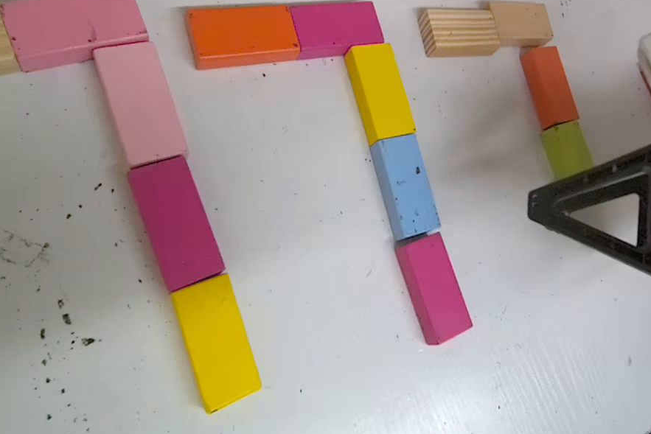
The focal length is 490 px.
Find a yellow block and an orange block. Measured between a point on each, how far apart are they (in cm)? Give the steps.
Yellow block: at (210, 319), depth ≈ 24.5 cm
Orange block: at (239, 37), depth ≈ 28.5 cm
Difference across the image ≈ 14.3 cm
Depth difference = 28.5 - 24.5 = 4.0 cm
Straight-line distance = √(difference across the image² + depth difference²) = √(14.3² + 4.0²) = 14.8 cm
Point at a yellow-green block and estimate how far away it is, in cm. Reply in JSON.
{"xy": [564, 141], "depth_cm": 39.1}
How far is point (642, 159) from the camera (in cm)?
25.6
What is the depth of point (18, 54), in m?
0.236
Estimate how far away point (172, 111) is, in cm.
25.9
